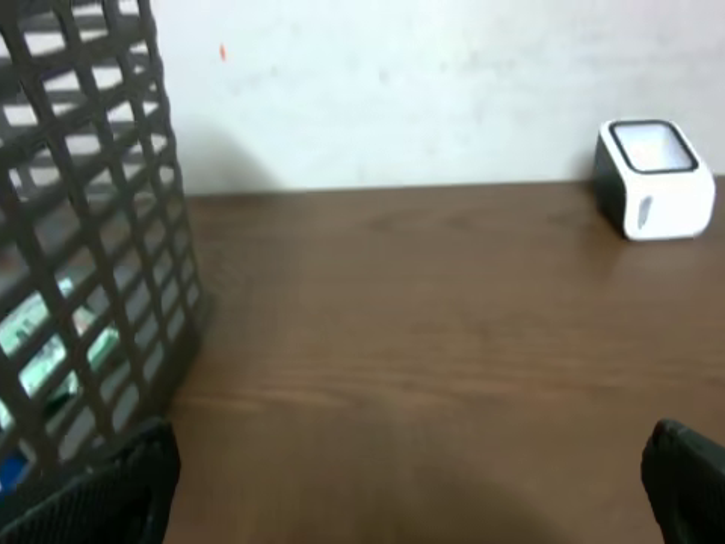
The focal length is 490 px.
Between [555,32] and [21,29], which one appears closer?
[21,29]

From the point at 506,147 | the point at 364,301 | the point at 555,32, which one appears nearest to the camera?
the point at 364,301

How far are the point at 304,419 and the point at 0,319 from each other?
183 mm

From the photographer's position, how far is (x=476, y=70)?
0.522 metres

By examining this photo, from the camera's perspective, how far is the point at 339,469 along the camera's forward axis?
0.291 meters

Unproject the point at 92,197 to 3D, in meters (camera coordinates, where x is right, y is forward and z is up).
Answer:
(-0.125, 0.239, 0.035)

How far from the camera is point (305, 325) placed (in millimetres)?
404

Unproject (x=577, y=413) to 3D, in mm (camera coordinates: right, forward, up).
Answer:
(139, 305, -91)

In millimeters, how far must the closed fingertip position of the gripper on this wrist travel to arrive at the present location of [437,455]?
214

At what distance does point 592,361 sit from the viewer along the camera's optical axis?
0.339 metres

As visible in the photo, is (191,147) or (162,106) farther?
(191,147)

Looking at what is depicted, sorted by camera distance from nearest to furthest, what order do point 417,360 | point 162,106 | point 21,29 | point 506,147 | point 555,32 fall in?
point 21,29
point 162,106
point 417,360
point 555,32
point 506,147

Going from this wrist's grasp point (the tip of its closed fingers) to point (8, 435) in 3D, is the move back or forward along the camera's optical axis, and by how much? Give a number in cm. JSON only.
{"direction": "forward", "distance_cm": 10.2}

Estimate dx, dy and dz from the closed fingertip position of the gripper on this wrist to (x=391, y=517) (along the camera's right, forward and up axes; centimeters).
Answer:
(0.9, 16.9, -9.9)

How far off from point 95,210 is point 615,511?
305 millimetres

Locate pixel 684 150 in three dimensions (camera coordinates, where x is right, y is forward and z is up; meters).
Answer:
(0.318, 0.453, 0.120)

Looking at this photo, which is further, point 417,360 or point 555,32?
point 555,32

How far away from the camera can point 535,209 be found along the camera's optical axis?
20.82 inches

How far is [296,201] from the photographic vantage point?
0.589m

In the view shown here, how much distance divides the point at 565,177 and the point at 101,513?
59.9 cm

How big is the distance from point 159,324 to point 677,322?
37.5cm

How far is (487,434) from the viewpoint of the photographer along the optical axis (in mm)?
299

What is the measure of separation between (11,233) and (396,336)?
0.255 m

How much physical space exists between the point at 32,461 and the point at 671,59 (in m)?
0.631

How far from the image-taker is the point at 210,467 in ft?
0.991

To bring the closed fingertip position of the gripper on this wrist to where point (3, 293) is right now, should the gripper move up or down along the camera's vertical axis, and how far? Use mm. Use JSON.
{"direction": "up", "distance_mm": 26}

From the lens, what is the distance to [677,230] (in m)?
0.446
